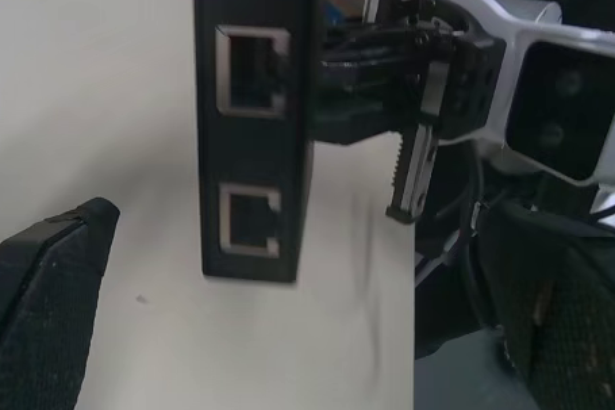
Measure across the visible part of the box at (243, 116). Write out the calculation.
Real size: about 2.0 cm
Edge pixels: (196, 115), (308, 118)
Apparent size = sqrt((308 - 196)^2 + (118 - 115)^2) = 112 px
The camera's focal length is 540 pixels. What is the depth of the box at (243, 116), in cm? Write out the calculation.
Distance = focal length * real size / apparent size = 540 * 2.0 / 112 = 9.6 cm
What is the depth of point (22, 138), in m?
0.237
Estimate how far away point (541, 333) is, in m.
0.076
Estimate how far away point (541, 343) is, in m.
0.076
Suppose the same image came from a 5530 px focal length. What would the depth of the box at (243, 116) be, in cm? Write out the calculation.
Distance = focal length * real size / apparent size = 5530 * 2.0 / 112 = 98.8 cm
